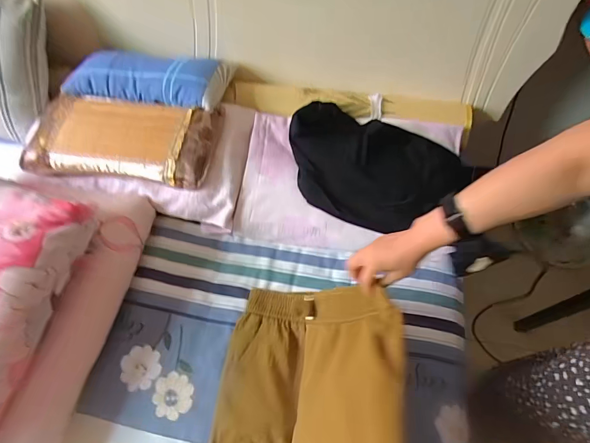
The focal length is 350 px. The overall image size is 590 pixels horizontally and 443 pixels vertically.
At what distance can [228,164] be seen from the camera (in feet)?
2.662

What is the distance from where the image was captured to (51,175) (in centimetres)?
78.2

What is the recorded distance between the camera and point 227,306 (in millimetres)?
692

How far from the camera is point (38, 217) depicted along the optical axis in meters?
0.562

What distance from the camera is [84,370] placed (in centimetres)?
61.9

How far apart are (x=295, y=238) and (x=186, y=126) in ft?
1.089

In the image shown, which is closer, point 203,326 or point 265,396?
point 265,396

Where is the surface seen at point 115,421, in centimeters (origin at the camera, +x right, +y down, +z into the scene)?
(-31.1, 34.6, 60.0)

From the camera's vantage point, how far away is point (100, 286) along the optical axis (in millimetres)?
663

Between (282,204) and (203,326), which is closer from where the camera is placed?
(203,326)

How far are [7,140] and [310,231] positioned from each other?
82.3 centimetres

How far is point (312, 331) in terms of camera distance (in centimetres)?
61.2

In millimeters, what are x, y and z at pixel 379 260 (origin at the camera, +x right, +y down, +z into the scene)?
(124, 56, 507)

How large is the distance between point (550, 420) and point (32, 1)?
131.0cm

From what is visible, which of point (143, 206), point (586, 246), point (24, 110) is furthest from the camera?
point (586, 246)

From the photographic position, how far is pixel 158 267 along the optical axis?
0.735 metres

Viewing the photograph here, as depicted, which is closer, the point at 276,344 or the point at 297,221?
the point at 276,344

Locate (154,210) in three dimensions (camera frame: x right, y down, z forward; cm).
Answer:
(-31.4, -2.5, 77.3)

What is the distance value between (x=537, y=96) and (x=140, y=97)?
105.6 cm

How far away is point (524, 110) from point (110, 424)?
4.129 ft

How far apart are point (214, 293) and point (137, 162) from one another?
1.059 feet

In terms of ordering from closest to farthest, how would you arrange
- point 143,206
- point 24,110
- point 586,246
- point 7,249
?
1. point 7,249
2. point 143,206
3. point 24,110
4. point 586,246

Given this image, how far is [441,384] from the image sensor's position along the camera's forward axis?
61.8 centimetres
